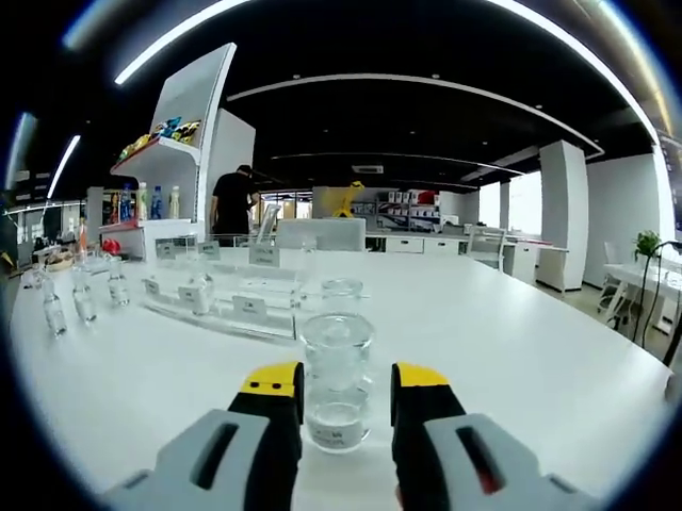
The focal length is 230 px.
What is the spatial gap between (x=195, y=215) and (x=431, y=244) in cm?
211.6

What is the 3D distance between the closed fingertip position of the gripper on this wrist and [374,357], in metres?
0.12

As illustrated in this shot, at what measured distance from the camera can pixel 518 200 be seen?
3929 millimetres

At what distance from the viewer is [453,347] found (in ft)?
0.80

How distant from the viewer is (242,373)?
184 millimetres

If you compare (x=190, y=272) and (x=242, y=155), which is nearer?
(x=190, y=272)

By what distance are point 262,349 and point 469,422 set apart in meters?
0.24

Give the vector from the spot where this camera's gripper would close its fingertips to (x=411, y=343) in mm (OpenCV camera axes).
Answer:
(66, 54, 132)

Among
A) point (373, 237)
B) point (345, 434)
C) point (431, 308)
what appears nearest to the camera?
point (345, 434)

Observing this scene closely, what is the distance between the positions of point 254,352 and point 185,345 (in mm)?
94

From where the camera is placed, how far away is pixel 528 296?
0.40 meters

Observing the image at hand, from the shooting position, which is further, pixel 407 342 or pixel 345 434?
pixel 407 342

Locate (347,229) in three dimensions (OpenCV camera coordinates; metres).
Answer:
(-0.012, -0.136, 1.133)

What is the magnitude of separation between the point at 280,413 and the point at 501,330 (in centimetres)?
32.9

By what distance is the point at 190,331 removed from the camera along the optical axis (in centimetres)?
24.2

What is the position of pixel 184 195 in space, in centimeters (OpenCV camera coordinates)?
(-86.7, -32.0, 91.7)

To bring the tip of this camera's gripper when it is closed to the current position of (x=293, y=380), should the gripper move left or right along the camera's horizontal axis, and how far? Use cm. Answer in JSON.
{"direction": "left", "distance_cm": 3.5}

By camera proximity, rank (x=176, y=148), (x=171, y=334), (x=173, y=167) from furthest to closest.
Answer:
(x=173, y=167), (x=176, y=148), (x=171, y=334)

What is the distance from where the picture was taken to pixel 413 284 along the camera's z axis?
0.53m

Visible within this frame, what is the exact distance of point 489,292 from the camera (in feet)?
1.50

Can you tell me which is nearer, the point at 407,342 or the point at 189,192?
the point at 407,342

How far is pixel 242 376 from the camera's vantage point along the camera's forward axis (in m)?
0.18

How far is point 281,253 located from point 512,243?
9.042 ft

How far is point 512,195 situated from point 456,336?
18.392ft

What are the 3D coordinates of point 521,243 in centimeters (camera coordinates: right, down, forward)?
(205.9, -15.6, 213.6)

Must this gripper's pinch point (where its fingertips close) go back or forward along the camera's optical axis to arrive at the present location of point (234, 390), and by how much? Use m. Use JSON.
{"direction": "forward", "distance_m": 0.029}

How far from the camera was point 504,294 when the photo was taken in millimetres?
431
